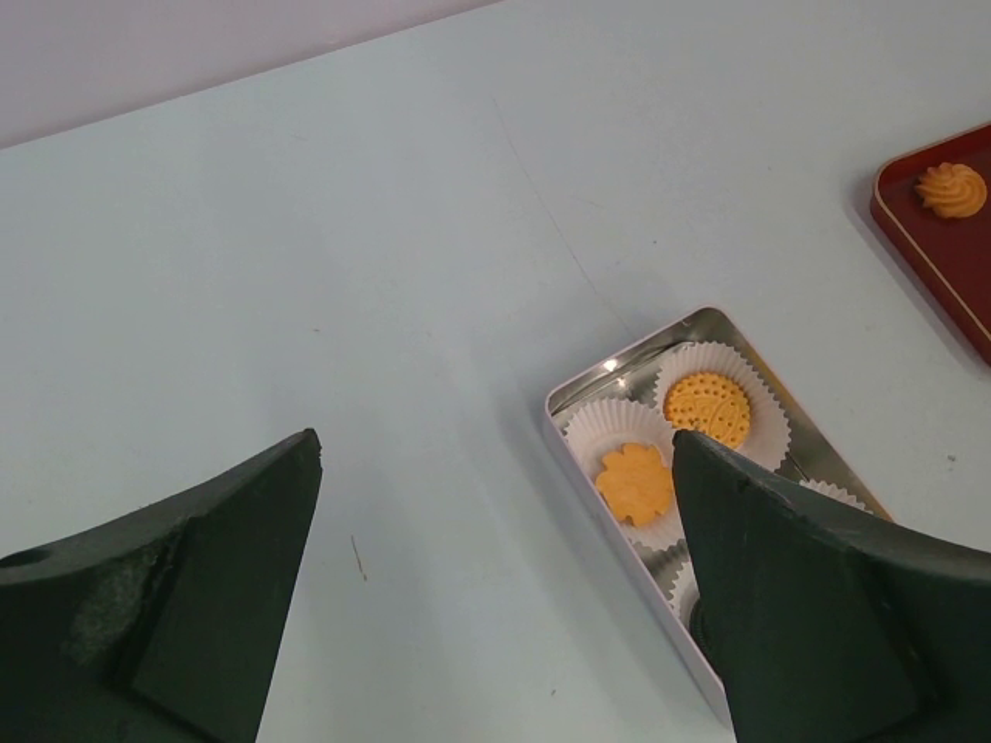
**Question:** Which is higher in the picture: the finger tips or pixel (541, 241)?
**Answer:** In the picture, pixel (541, 241) appears higher than the finger tips.

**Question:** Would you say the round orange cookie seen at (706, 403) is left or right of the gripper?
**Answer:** Right, I think.

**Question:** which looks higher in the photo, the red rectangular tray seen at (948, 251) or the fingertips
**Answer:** In the photo, the red rectangular tray seen at (948, 251) appears higher than the fingertips.

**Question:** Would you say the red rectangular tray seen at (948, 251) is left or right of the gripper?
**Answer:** Right, I think.

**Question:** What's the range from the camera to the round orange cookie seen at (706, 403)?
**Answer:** Looks like 33.8 cm.

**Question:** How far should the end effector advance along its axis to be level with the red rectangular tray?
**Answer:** Estimated 22.3 cm.

